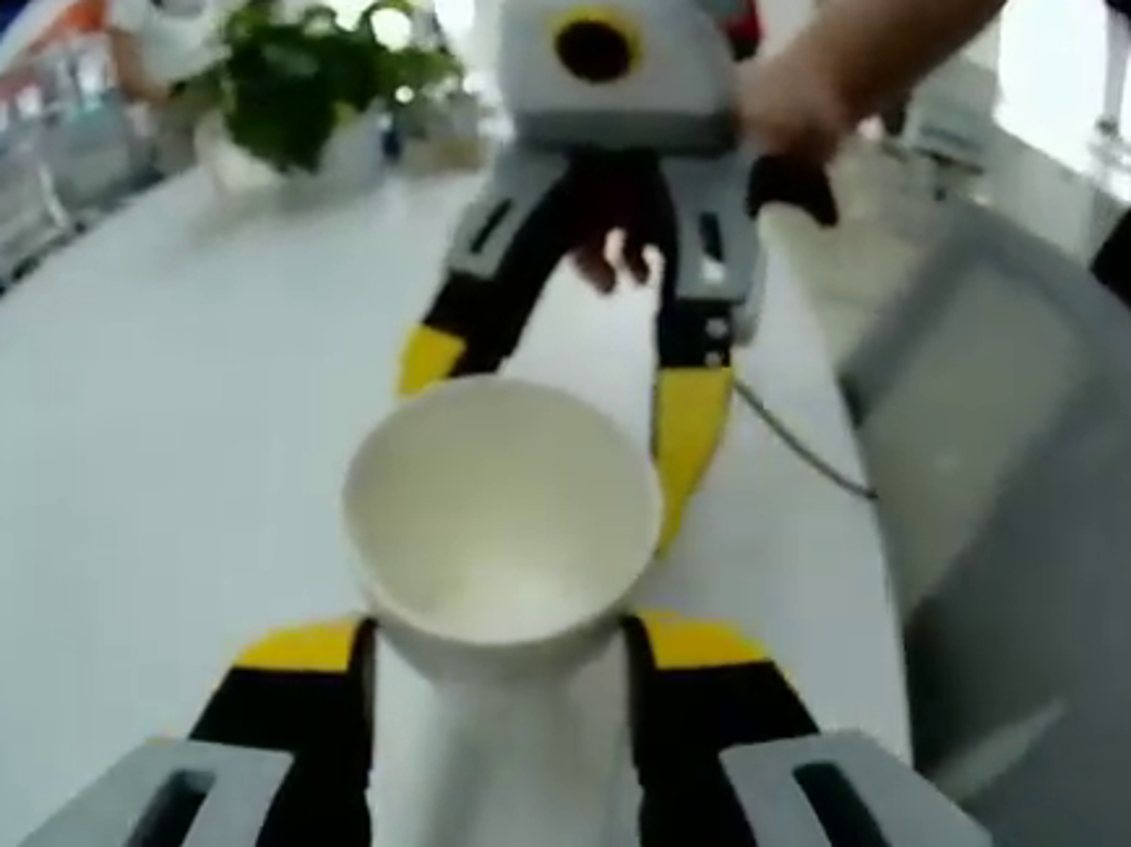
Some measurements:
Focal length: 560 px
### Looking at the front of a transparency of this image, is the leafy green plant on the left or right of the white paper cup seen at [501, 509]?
left

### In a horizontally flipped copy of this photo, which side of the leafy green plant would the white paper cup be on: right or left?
left

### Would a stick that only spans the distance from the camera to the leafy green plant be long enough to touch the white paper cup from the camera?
yes

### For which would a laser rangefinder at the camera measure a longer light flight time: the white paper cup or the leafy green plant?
the leafy green plant

